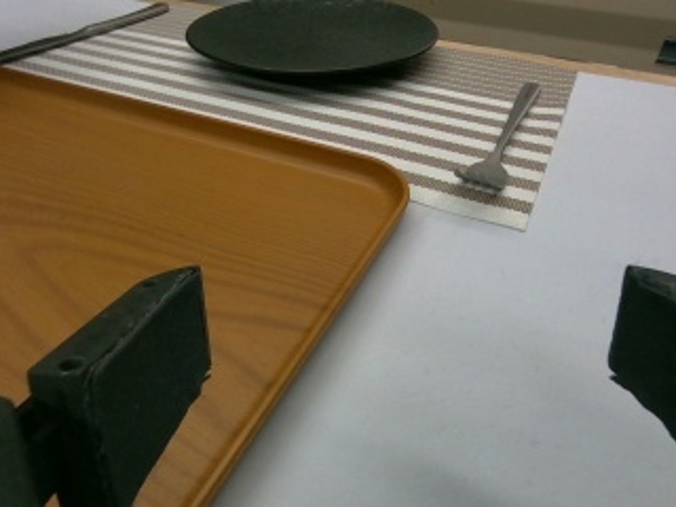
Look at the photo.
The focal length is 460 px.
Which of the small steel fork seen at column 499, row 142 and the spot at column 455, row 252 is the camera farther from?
the small steel fork seen at column 499, row 142
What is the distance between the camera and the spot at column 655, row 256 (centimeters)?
approximately 20.1 cm
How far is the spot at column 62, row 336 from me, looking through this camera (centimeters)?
approximately 16.8 cm
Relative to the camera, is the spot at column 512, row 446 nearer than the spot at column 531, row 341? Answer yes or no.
yes
